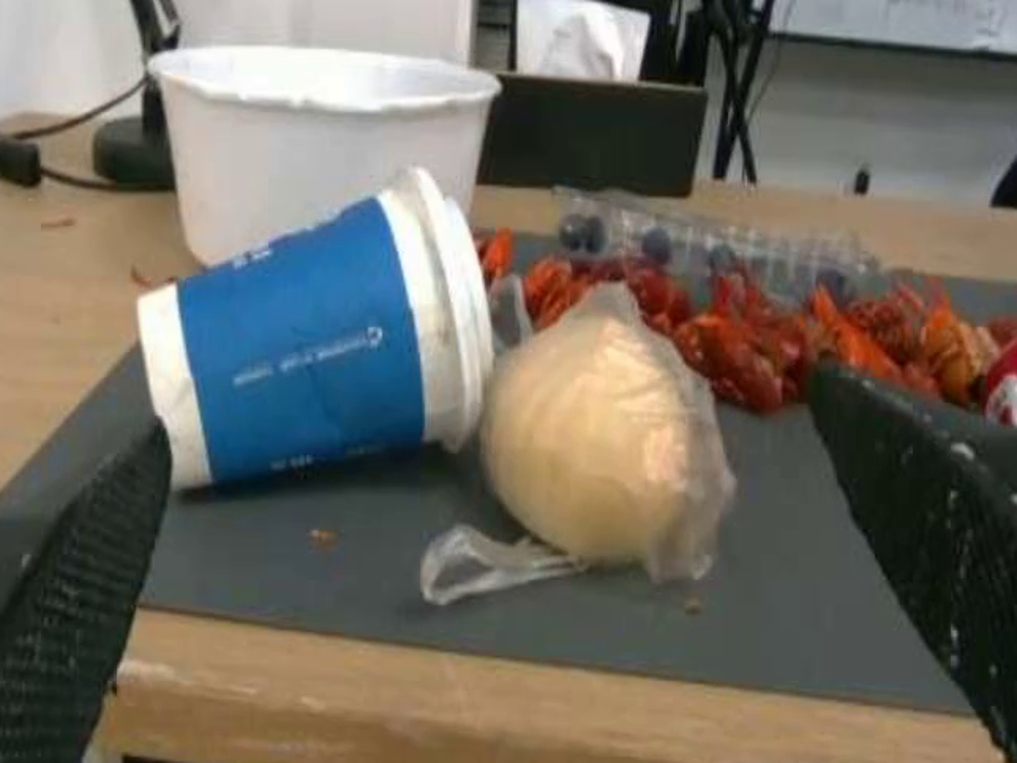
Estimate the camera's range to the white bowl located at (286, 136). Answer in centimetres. About 41.5 cm.
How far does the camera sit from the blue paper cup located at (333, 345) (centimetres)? About 27.9 cm.
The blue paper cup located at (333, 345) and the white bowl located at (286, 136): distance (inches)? About 6.5 in.
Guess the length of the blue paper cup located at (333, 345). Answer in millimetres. About 124 mm.
